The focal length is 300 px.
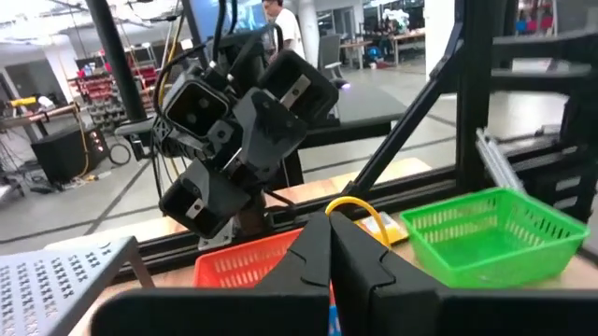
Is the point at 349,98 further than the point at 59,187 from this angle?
No

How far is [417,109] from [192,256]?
1.268 feet

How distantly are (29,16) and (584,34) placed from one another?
5.502 metres

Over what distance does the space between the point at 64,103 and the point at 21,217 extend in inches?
79.72

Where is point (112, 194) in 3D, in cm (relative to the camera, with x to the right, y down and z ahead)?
(-197.4, 24.9, 313.3)

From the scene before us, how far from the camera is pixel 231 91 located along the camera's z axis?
28.7 centimetres

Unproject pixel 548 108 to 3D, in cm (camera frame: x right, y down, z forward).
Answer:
(241.9, -60.7, 292.6)

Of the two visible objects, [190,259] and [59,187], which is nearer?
[190,259]

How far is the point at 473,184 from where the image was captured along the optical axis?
48.3cm

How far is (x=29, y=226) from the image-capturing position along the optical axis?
2766mm

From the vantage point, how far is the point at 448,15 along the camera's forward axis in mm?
3338

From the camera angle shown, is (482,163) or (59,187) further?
(59,187)

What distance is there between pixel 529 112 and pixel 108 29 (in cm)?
346.6

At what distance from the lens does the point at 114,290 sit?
423mm

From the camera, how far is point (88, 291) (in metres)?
0.219

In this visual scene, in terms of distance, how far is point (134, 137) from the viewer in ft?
2.762

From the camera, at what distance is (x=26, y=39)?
3868 mm
